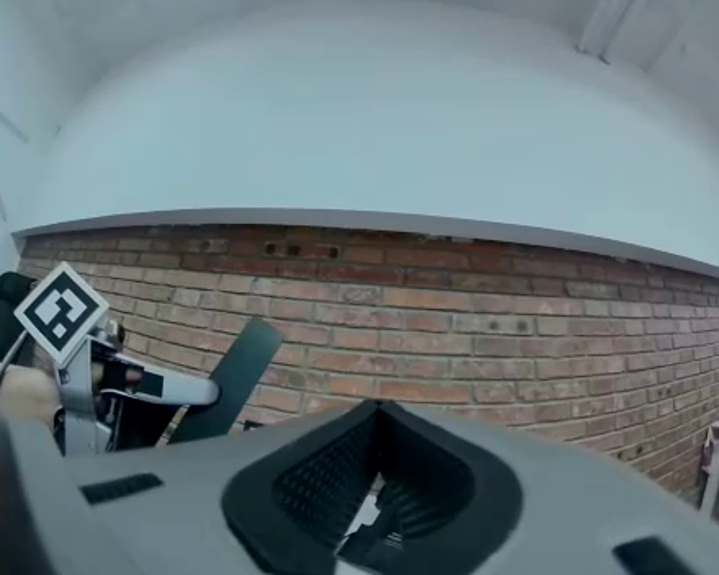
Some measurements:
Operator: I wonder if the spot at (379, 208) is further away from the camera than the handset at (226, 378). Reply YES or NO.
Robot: YES
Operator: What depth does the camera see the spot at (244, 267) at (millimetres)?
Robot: ~707 millimetres
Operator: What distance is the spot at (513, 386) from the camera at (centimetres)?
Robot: ~54.2 centimetres
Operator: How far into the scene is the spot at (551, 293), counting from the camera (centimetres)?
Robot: ~59.3 centimetres
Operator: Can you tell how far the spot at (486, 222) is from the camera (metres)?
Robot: ~0.534 metres
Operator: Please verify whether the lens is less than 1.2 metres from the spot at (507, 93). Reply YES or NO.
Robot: YES
